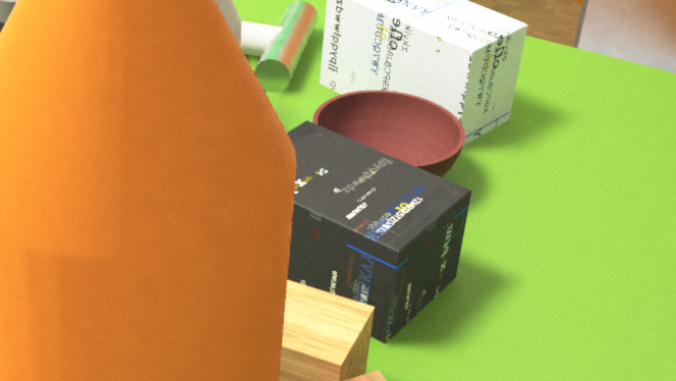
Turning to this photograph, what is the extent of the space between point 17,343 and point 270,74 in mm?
549

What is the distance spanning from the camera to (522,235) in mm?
673

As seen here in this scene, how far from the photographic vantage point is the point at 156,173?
0.238m

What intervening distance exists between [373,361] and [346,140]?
134 mm

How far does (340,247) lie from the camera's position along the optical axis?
565 millimetres

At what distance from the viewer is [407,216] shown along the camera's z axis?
569 millimetres

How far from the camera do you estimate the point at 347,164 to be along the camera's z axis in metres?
0.607

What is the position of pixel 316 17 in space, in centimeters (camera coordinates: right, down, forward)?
(-1.7, -13.8, 87.5)

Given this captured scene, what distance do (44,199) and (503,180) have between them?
51.7 centimetres

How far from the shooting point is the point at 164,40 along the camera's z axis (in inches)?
9.34

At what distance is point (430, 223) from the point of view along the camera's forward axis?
1.856 feet

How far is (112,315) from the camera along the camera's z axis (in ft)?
0.808

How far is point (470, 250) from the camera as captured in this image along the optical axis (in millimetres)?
655

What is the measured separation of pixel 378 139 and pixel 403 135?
17mm

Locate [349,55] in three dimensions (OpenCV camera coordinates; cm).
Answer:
(0.8, -9.6, 78.4)

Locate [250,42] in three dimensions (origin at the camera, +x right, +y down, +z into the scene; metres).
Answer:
(-0.066, -0.112, 0.828)
